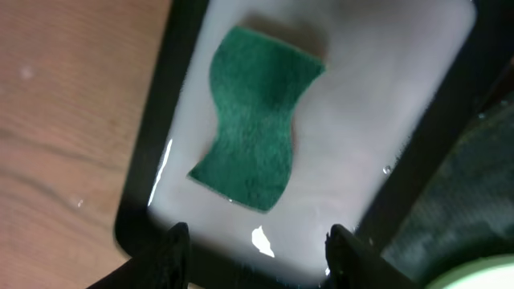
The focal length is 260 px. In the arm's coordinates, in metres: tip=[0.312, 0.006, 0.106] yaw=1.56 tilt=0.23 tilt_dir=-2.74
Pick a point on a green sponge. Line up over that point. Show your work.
Green sponge: at (263, 71)
Where the gripper would land: (269, 162)
Gap right in the picture ≈ -0.005 m
Gap up in the picture ≈ 0.060 m
Picture right, in the arm's axes = (cos(yaw), sin(yaw)) = (cos(1.56), sin(1.56)) = (0.011, 1.000)
Picture up, in the arm's axes = (-sin(yaw), cos(yaw)) = (-1.000, 0.011)
Move = gap right * picture right + gap up * picture up = -0.005 * (0.011, 1.000) + 0.060 * (-1.000, 0.011) = (-0.060, -0.004) m
Target = tip + move = (0.312, 0.006) + (-0.060, -0.004) = (0.252, 0.002) m
Distance to move = sqrt((-0.060)^2 + (-0.004)^2) = 0.060 m
Lined up to begin with (within 0.02 m)? 0.060 >= 0.02, so no
